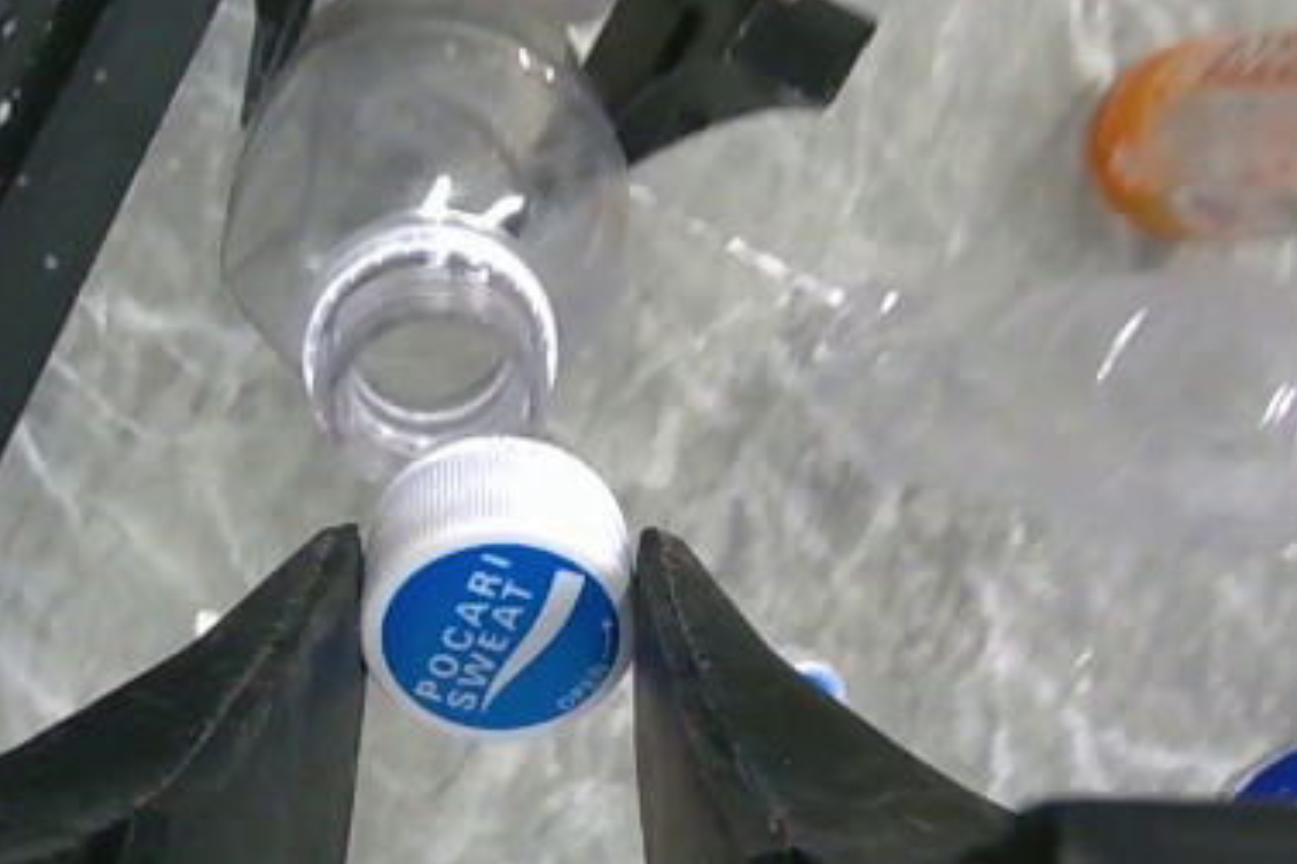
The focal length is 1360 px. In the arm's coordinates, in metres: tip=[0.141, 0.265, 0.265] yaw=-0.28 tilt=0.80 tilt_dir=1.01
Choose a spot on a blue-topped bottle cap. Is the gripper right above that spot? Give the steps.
Blue-topped bottle cap: pixel (500, 545)
Where the gripper would land: (496, 565)
Gap right in the image ≈ -0.004 m
Gap up in the image ≈ 0.006 m
Image right, in the arm's axes = (cos(yaw), sin(yaw)) = (cos(-0.28), sin(-0.28)) = (0.961, -0.276)
Image up, in the arm's axes = (-sin(yaw), cos(yaw)) = (0.276, 0.961)
Move = gap right * image right + gap up * image up = -0.004 * (0.961, -0.276) + 0.006 * (0.276, 0.961) = (-0.002, 0.007) m
Goal = tip + move = (0.141, 0.265) + (-0.002, 0.007) = (0.139, 0.272) m
Length of the move = sqrt((-0.002)^2 + 0.007^2) = 0.007 m
Lined up (within 0.02 m)? 0.007 < 0.02, so yes
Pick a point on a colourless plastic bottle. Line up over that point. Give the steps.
Colourless plastic bottle: pixel (1150, 407)
Where the gripper would land: (496, 565)
Gap right in the image ≈ 0.168 m
Gap up in the image ≈ 0.001 m
Image right, in the arm's axes = (cos(yaw), sin(yaw)) = (cos(-0.28), sin(-0.28)) = (0.961, -0.276)
Image up, in the arm's axes = (-sin(yaw), cos(yaw)) = (0.276, 0.961)
Move = gap right * image right + gap up * image up = 0.168 * (0.961, -0.276) + 0.001 * (0.276, 0.961) = (0.162, -0.045) m
Goal = tip + move = (0.141, 0.265) + (0.162, -0.045) = (0.303, 0.220) m
Length of the move = sqrt(0.162^2 + (-0.045)^2) = 0.168 m
Already lined up (within 0.02 m)? 0.168 >= 0.02, so no
